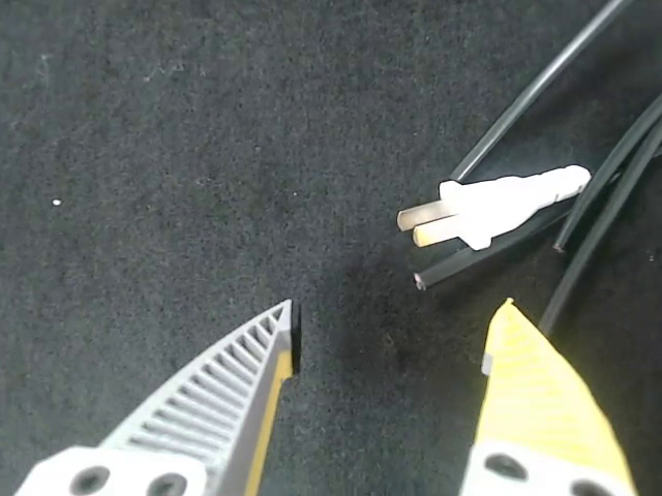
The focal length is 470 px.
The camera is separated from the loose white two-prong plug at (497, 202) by 12.7 cm.
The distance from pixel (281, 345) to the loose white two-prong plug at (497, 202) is 6.9 cm.
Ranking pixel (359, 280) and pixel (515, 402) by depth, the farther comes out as pixel (359, 280).
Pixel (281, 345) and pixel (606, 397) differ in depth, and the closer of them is pixel (281, 345).
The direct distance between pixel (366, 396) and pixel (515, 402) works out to 6.3 cm.
